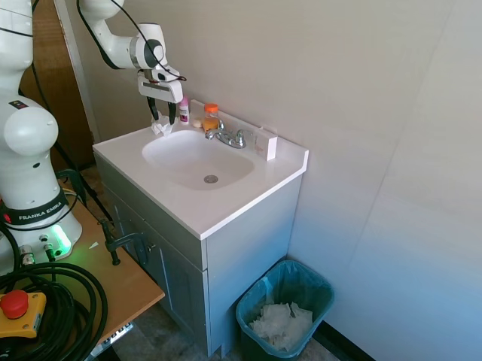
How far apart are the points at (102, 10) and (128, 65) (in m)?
0.216
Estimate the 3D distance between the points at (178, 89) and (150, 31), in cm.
19.8
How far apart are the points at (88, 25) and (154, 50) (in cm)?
18.9
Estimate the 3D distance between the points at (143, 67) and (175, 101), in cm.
16.0
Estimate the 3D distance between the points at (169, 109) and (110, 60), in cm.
25.4
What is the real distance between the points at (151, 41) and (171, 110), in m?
0.254
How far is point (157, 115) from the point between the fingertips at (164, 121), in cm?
4.3
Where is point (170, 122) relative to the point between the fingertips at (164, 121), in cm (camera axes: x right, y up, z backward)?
3.3, -1.0, 3.6
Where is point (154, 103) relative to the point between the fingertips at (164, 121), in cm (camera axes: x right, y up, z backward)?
-3.4, 6.7, 1.9
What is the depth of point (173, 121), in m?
1.148
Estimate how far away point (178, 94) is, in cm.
105.8
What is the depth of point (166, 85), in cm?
103.2
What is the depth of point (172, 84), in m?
1.032
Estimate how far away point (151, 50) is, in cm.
91.5
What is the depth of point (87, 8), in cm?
73.5
